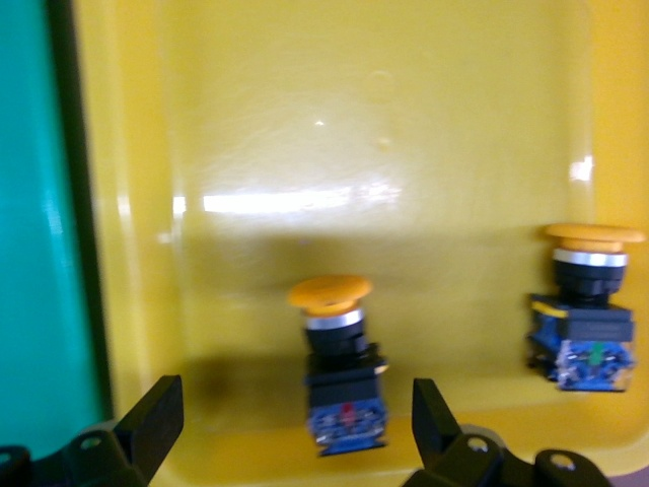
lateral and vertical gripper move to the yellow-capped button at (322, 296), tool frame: 0.009 m right, then 0.035 m up.
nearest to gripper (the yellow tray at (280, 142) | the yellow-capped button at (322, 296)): The yellow-capped button.
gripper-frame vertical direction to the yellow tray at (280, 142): Up.
